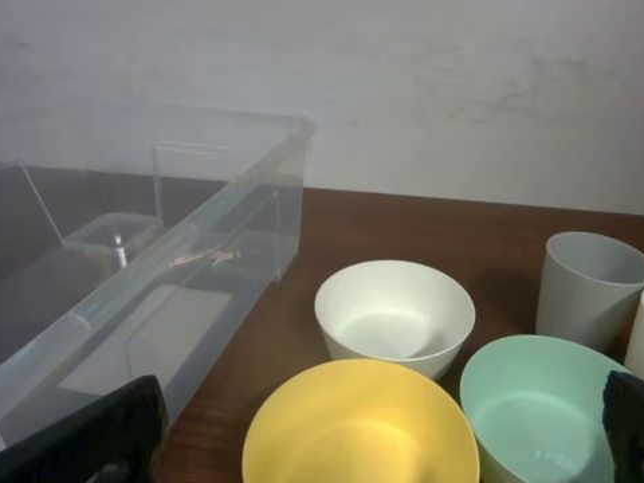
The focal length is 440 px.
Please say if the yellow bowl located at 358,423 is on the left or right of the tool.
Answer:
The answer is left.
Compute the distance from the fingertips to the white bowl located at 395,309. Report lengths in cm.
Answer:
Looks like 28.7 centimeters.
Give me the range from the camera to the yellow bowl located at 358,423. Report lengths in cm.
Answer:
27.9 centimeters, roughly.
